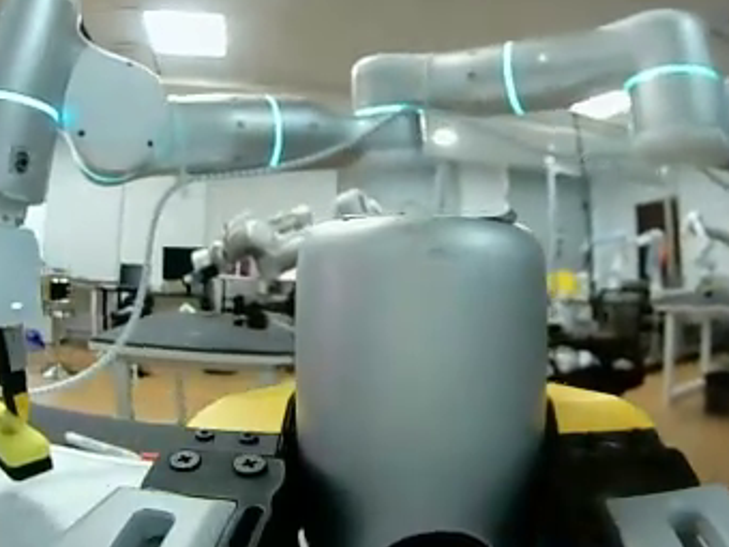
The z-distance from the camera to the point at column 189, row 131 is 445mm.
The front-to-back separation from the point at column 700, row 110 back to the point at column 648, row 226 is 4209mm.
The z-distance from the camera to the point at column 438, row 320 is 73mm.
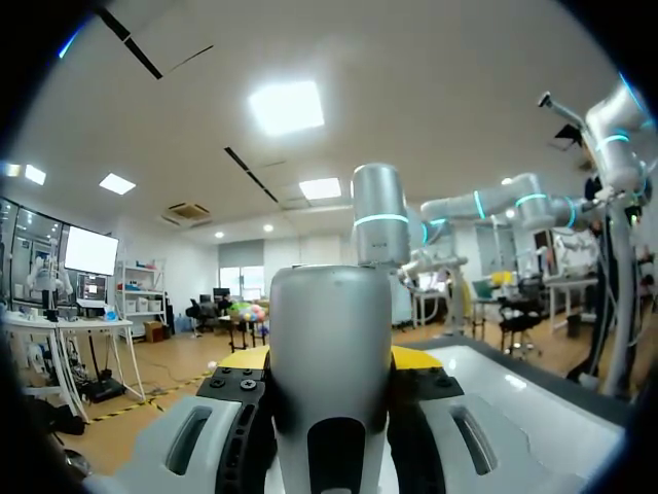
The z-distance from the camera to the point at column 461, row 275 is 2017mm.
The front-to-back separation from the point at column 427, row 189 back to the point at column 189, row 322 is 758mm.
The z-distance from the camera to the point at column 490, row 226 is 4303mm.
